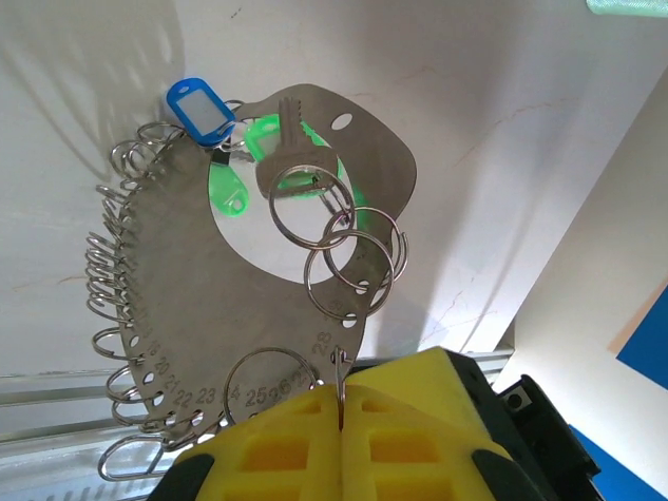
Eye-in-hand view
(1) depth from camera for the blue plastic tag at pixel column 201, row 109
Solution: 19.5 cm
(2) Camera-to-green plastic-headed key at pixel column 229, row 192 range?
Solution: 24.9 cm
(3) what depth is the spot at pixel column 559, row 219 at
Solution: 56.4 cm
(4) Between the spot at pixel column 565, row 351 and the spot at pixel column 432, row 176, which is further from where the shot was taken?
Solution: The spot at pixel column 565, row 351
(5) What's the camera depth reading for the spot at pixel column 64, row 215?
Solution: 20.8 cm
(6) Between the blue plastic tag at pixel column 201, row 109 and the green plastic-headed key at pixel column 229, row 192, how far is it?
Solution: 6.3 cm
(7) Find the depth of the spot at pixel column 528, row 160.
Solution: 44.4 cm
